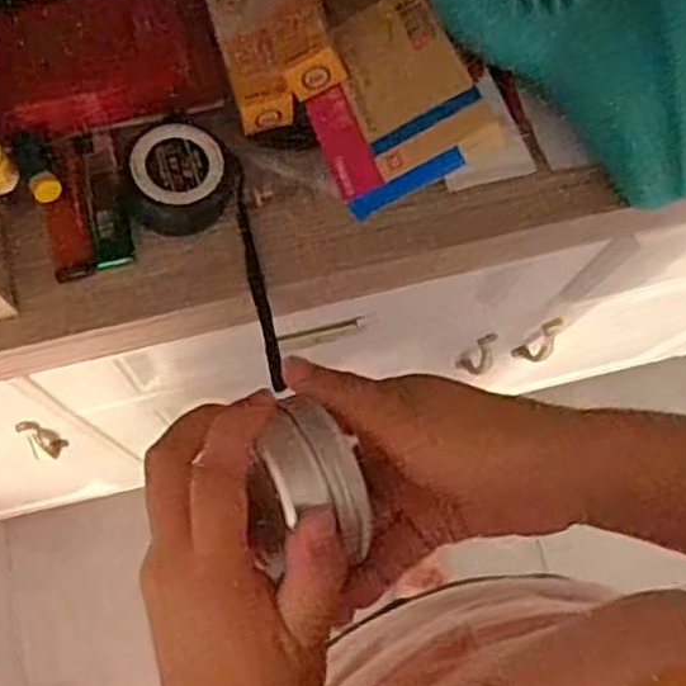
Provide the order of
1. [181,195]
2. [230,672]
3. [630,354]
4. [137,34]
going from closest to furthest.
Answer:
[230,672], [181,195], [137,34], [630,354]

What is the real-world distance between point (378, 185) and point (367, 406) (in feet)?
0.518

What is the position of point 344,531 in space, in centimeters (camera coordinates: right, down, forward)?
(0.0, 6.5, 29.8)

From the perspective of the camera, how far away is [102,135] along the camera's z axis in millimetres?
468

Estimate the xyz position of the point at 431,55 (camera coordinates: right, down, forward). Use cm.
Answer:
(4.7, -15.4, 44.2)

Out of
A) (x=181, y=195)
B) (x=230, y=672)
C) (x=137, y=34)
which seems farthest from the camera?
(x=137, y=34)

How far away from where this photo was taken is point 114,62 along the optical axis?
477mm

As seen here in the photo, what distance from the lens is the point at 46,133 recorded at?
1.503ft

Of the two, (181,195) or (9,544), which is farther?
(9,544)

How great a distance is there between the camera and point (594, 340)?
1243 mm

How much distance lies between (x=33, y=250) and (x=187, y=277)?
8.7cm

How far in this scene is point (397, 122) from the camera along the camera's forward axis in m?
0.439

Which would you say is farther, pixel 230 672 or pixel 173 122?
pixel 173 122

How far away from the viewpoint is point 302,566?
29.3 cm

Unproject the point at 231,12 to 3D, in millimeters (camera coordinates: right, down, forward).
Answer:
(-65, -192, 467)

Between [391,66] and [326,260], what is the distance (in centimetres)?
11.3

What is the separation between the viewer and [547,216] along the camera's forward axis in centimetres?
48.6

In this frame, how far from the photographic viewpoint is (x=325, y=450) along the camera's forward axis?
300 mm

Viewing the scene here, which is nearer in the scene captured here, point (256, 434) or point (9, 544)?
point (256, 434)

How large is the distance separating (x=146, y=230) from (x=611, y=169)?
0.262 m

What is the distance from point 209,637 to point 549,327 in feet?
1.775

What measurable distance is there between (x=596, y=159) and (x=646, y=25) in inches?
2.92

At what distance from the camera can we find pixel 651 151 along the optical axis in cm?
46.9
